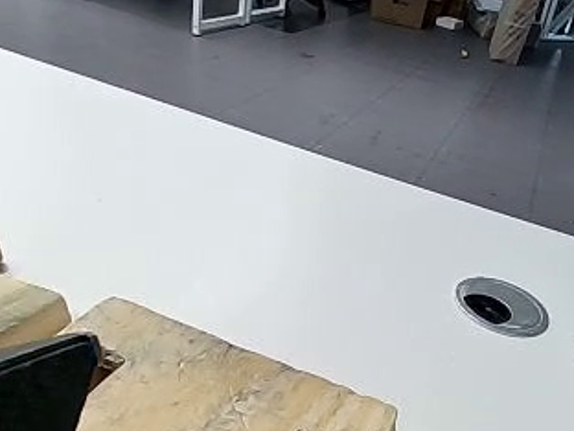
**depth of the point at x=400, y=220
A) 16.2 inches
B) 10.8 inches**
A) 16.2 inches

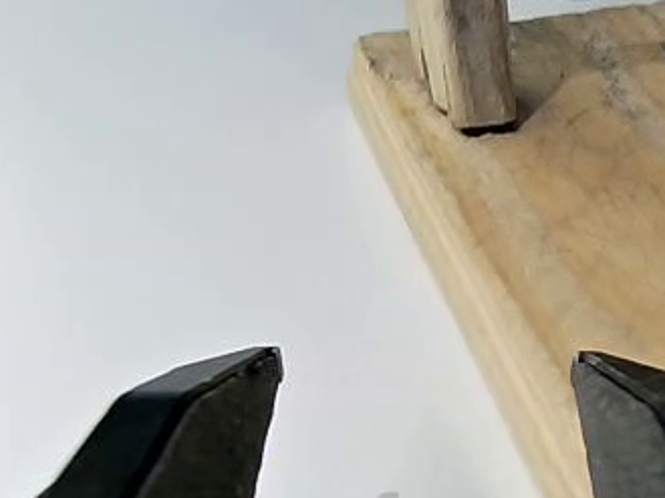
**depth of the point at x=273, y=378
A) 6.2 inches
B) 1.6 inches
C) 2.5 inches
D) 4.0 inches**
D) 4.0 inches

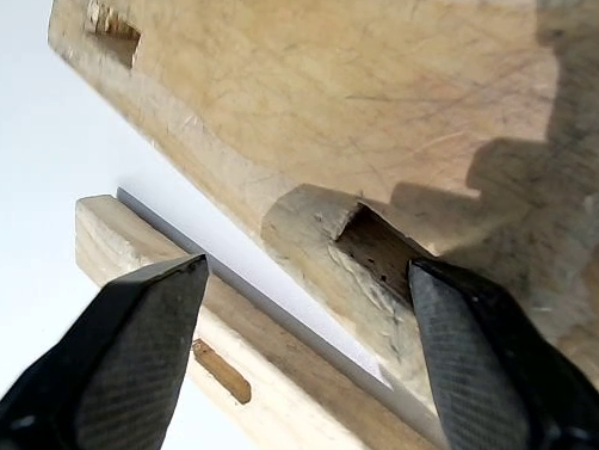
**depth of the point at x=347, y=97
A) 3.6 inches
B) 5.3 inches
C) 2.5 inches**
A) 3.6 inches

